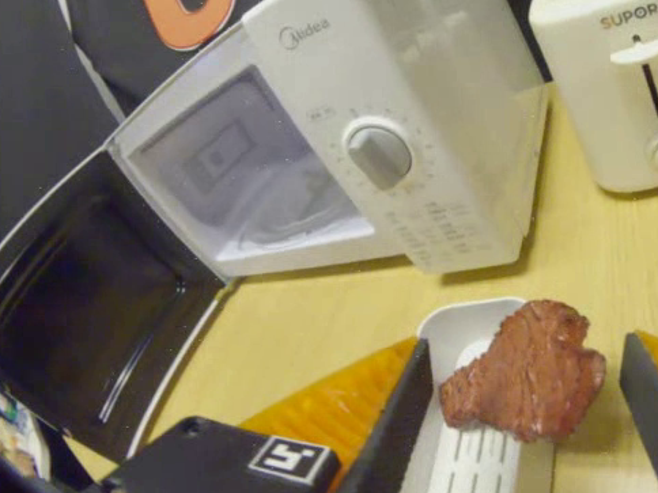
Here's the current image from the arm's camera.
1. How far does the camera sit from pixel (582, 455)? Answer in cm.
Depth: 16.0 centimetres.
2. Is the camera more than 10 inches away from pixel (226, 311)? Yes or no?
Yes
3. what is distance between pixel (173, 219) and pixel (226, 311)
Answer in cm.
Estimated: 13.5 centimetres.
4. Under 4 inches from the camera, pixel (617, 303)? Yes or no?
No
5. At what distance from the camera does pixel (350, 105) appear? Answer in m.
The camera is 0.228 metres from pixel (350, 105).
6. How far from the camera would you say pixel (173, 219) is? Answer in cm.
I'd estimate 50.2 centimetres.
